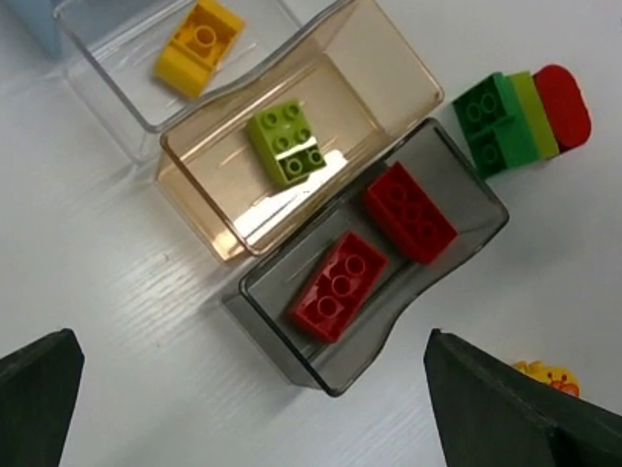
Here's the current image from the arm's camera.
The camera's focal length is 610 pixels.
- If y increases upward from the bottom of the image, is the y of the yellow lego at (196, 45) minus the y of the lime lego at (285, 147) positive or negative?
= positive
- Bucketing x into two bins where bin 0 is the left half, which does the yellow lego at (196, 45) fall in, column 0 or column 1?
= column 0
